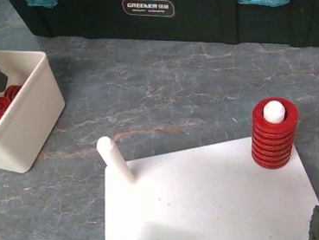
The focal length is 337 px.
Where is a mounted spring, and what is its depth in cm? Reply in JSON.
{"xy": [272, 132], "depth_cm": 21.9}
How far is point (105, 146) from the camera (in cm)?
23.4
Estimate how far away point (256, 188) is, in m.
0.25
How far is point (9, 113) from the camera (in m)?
0.29
